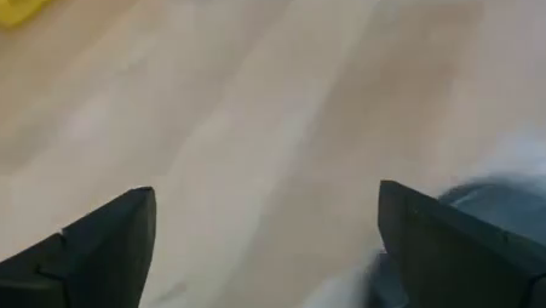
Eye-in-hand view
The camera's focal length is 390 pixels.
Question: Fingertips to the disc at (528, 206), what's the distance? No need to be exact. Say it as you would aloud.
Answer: ninety-three millimetres

